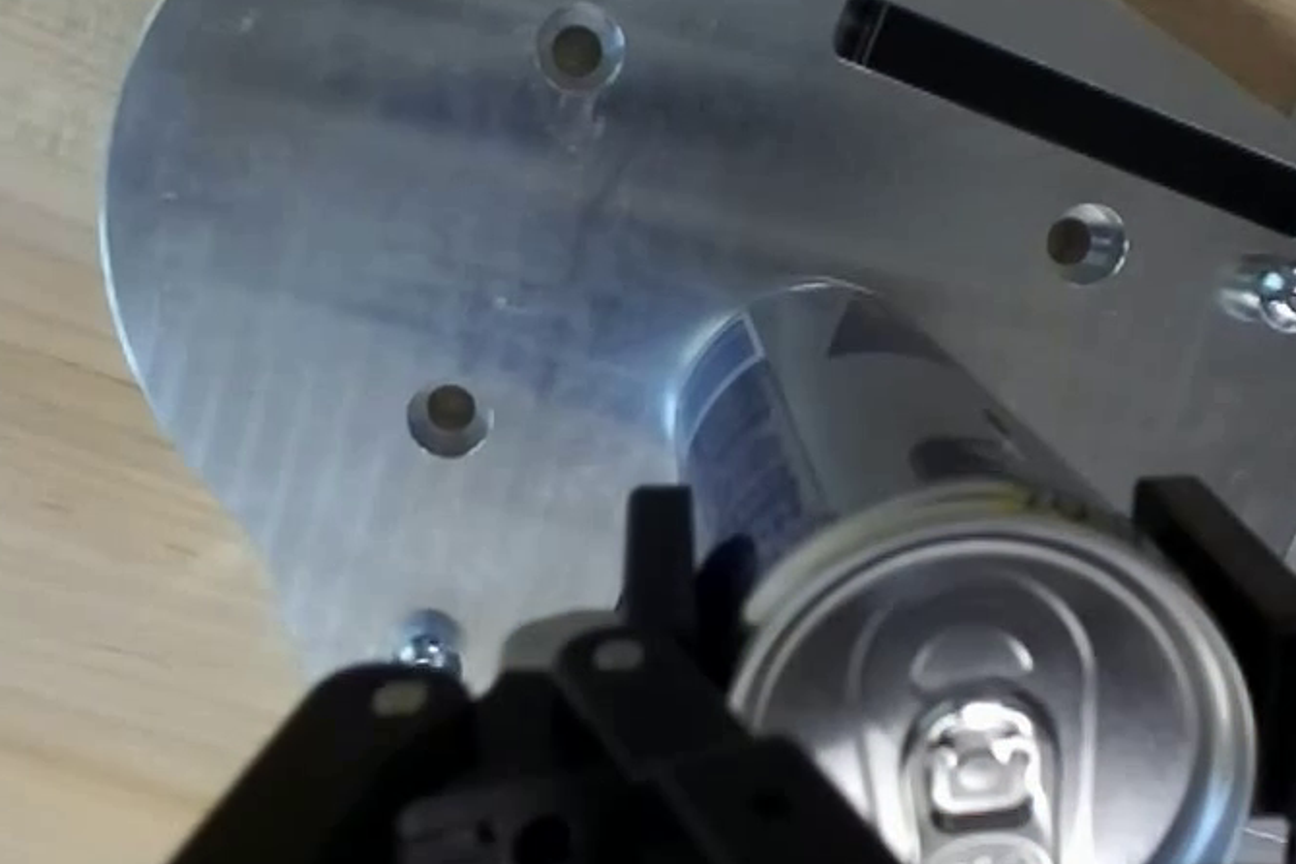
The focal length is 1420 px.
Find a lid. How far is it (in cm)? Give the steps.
Pixel: (994, 669)
Edges: (739, 677), (1246, 692)
Apparent span = sqrt((1246 - 739)^2 + (692 - 677)^2) = 507 px
True span ≈ 5.1 cm
Distance = focal length * true span / apparent span = 1420 * 5.1 / 507 = 14.3 cm
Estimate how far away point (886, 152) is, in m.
0.256
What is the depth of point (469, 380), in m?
0.257
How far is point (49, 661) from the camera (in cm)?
26.8
